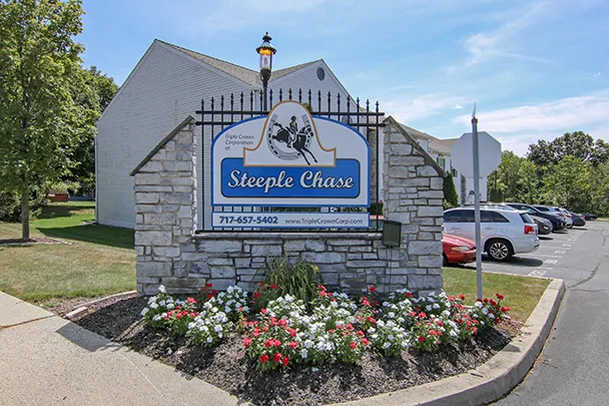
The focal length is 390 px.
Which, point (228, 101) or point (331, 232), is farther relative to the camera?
point (228, 101)

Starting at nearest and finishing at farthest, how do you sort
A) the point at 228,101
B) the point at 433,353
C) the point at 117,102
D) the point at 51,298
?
1. the point at 433,353
2. the point at 51,298
3. the point at 228,101
4. the point at 117,102

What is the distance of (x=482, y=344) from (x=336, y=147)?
3022 millimetres

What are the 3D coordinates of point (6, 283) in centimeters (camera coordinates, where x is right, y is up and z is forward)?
(-501, -135, 658)

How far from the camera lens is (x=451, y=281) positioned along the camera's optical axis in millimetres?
7598

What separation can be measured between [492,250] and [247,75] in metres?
11.9

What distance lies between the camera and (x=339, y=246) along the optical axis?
5.37 m

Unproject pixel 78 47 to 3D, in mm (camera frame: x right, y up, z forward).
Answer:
(-7277, 5002, 12609)

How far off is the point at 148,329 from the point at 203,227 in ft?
4.90

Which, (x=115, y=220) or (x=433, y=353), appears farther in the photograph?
(x=115, y=220)

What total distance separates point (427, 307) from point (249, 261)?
2338 millimetres

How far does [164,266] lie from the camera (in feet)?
17.3

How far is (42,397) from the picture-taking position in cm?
318

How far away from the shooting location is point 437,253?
537 centimetres

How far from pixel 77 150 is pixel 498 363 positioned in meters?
32.5

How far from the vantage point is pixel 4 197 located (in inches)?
685

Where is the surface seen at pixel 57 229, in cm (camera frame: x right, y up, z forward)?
(-1097, -116, 1739)

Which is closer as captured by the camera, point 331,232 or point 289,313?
point 289,313

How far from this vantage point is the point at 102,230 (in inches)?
684

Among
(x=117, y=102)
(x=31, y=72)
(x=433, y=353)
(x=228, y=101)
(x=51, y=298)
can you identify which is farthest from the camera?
(x=117, y=102)

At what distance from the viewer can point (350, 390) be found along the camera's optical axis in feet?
10.6

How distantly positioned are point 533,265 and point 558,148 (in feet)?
259

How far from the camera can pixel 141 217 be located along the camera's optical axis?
526cm
